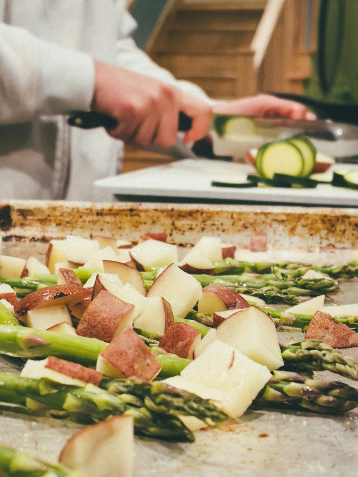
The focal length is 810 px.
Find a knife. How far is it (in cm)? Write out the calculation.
Pixel: (111, 121)
Edges: (67, 120), (190, 122)
Size in the image = √((190 - 67)² + (122 - 120)²) = 123 px
Physical size ≈ 12.3 cm
Depth = focal length × physical size / size in the image = 810 × 12.3 / 123 = 81.0 cm
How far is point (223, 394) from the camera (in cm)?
45.5
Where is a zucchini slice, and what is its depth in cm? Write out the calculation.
Pixel: (279, 159)
Edges: (255, 160), (303, 159)
Size in the image = √((303 - 255)² + (160 - 159)²) = 48 px
Physical size ≈ 4.7 cm
Depth = focal length × physical size / size in the image = 810 × 4.7 / 48 = 79.3 cm
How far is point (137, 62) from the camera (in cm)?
101.9
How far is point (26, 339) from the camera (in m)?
0.469
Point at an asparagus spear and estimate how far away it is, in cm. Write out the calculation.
Pixel: (167, 399)
Edges: (102, 379), (226, 417)
Size in the image = √((226 - 102)² + (417 - 379)²) = 130 px
Physical size ≈ 7.1 cm
Depth = focal length × physical size / size in the image = 810 × 7.1 / 130 = 44.2 cm
